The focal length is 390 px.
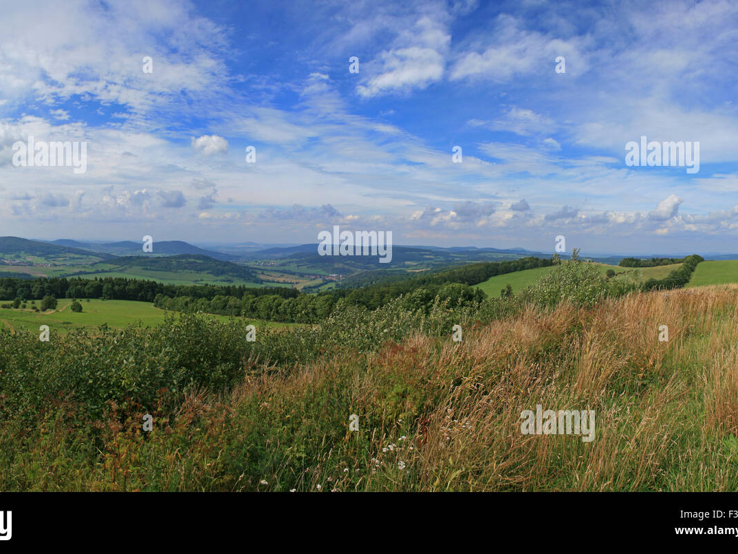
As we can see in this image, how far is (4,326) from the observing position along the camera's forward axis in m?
8.08

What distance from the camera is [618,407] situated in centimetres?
452

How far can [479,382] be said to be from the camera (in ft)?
16.1

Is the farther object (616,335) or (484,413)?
(616,335)

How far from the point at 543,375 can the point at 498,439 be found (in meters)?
2.09

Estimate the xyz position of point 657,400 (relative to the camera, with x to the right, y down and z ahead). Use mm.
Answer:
(3156, 1363, 4395)

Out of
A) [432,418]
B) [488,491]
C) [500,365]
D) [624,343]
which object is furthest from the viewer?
[624,343]

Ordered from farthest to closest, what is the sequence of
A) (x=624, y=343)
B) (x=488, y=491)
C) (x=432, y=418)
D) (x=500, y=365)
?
(x=624, y=343) → (x=500, y=365) → (x=432, y=418) → (x=488, y=491)

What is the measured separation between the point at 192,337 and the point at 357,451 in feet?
14.7

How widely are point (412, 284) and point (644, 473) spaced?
44.2 metres

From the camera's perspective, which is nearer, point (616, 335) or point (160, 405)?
point (160, 405)

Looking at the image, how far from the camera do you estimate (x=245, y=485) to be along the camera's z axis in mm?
3129

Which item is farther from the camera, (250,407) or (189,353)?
(189,353)

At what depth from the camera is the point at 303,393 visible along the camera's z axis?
185 inches

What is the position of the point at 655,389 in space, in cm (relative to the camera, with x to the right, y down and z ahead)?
(350, 138, 490)

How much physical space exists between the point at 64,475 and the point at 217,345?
12.6ft

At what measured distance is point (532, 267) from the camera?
214 ft

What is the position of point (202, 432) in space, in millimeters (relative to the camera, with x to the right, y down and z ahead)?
(-1645, 1534, 3773)

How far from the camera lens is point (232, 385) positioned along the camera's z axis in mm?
6717

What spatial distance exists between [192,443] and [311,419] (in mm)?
1193

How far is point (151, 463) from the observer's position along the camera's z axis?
3131mm

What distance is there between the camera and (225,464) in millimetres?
3233
